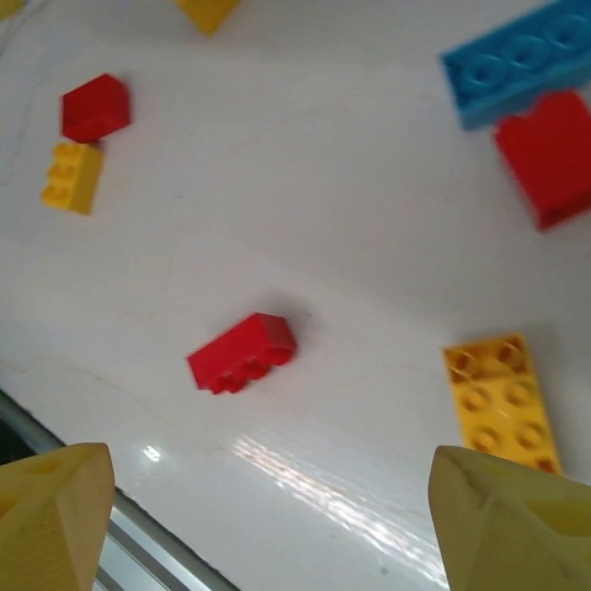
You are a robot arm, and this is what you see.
Query: On the horizontal interval spanning the centers of the yellow brick near (x=501, y=394) and the red brick near (x=240, y=352), which end, left or right, is the red brick near (x=240, y=352) at?
Result: left
Query: From the camera's viewpoint, would 'go left of the red brick near (x=240, y=352)' be a good hint for finding the yellow brick near (x=501, y=394)?
Result: no
